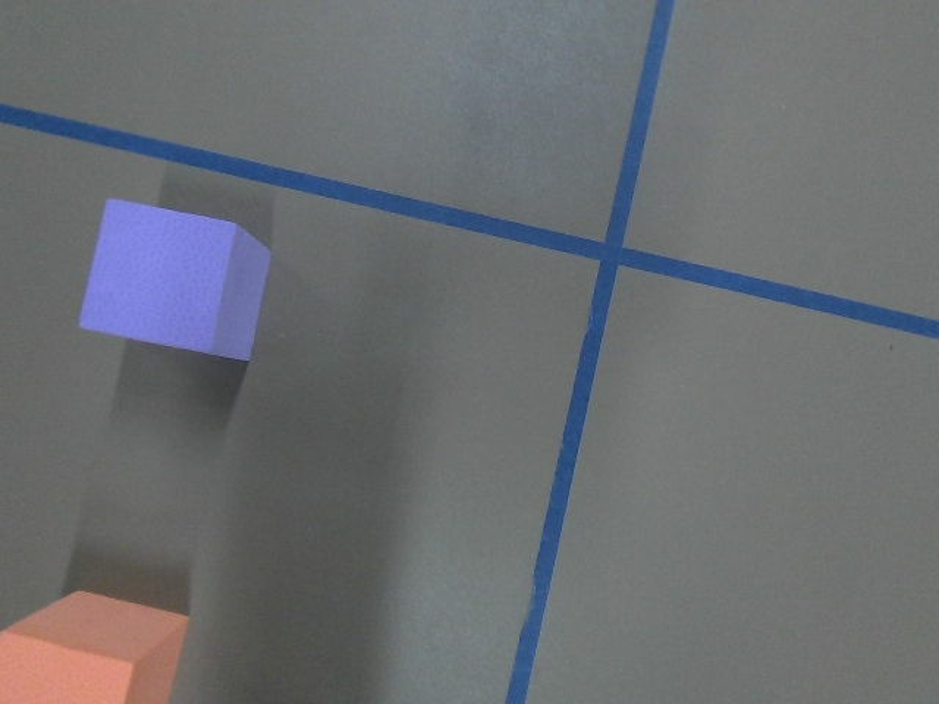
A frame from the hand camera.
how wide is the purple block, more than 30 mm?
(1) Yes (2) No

(1) Yes

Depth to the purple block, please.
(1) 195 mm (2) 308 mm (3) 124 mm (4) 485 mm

(2) 308 mm

